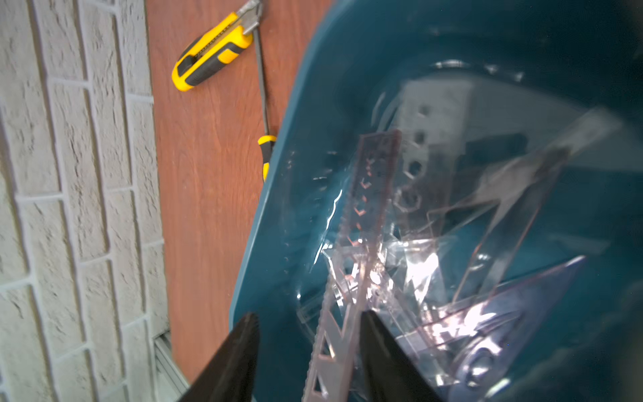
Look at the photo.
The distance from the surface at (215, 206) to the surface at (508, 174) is 28 cm.
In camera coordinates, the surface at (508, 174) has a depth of 11 cm.
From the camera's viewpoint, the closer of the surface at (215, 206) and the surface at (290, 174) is the surface at (290, 174).
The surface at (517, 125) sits 10 cm from the camera.
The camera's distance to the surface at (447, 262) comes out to 13 cm.
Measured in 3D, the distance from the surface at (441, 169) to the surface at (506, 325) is 8 cm.
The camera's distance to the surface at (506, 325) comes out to 12 cm.
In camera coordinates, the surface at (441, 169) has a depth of 12 cm.
